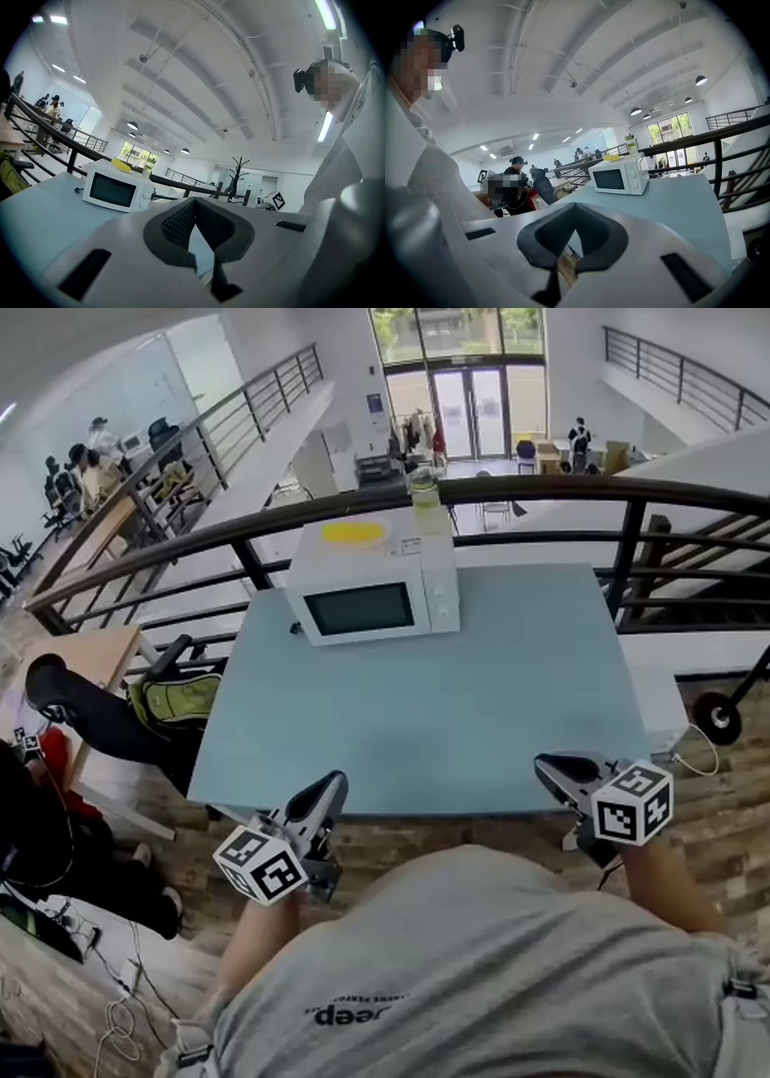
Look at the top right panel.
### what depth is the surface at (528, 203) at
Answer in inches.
50.9 inches

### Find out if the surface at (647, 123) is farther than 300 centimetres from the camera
Yes

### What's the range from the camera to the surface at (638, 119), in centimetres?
555.5 centimetres

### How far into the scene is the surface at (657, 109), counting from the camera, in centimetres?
426.3 centimetres

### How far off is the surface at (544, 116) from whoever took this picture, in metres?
2.579 metres

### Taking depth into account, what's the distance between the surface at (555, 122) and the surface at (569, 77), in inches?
59.7 inches

